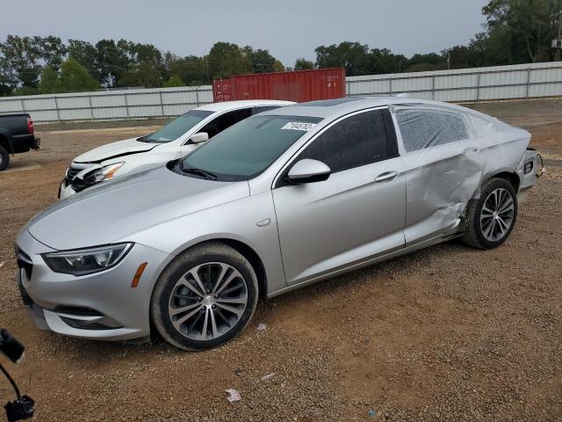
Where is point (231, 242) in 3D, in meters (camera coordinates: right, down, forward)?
(-0.34, 0.21, 3.15)

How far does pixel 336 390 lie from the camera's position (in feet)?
8.95

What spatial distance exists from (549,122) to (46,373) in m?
19.9

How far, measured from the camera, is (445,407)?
8.39ft

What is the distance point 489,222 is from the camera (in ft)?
15.1

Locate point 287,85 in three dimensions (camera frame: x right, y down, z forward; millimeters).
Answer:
(290, -5506, 20422)

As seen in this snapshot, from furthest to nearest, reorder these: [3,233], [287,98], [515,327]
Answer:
1. [287,98]
2. [3,233]
3. [515,327]

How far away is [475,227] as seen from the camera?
448 centimetres

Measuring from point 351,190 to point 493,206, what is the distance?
1814mm

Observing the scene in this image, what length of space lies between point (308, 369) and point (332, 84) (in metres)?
18.5

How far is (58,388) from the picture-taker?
2.84m

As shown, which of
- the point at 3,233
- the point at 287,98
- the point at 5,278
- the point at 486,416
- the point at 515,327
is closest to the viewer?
the point at 486,416

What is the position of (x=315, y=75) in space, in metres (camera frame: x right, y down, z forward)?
(1.50, -5.86, 20.06)

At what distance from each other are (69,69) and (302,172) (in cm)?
5935

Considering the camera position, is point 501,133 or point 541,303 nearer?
point 541,303

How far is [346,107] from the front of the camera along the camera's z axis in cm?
395

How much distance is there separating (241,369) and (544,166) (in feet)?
26.4

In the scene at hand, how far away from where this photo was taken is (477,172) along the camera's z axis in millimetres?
4367

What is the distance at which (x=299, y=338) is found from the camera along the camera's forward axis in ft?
10.7

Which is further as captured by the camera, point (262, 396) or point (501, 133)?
point (501, 133)

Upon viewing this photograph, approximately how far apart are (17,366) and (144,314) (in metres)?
1.02

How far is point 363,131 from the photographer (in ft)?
12.6

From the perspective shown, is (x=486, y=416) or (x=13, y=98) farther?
(x=13, y=98)
